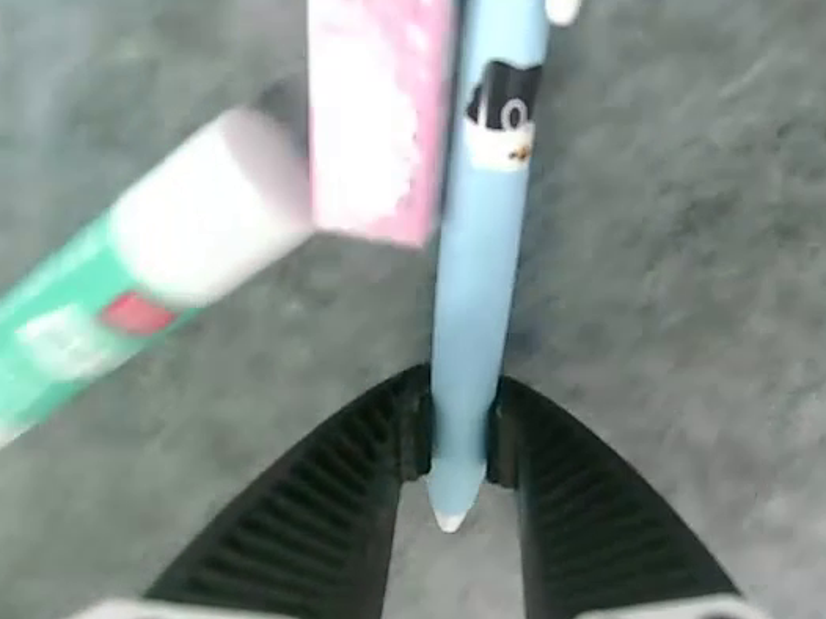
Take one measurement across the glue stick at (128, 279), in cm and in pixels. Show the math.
Real size ≈ 1.8 cm
Opposite edges: (89, 223), (163, 330)
Apparent size = √((163 - 89)² + (330 - 223)²) = 130 px
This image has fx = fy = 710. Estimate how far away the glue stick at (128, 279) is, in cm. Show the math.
Depth = focal length × real size / apparent size = 710 × 1.8 / 130 = 9.8 cm
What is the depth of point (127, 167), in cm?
11.0
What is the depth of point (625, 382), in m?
0.122
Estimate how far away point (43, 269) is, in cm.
10.4
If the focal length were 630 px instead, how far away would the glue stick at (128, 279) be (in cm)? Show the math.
Depth = focal length × real size / apparent size = 630 × 1.8 / 130 = 8.7 cm
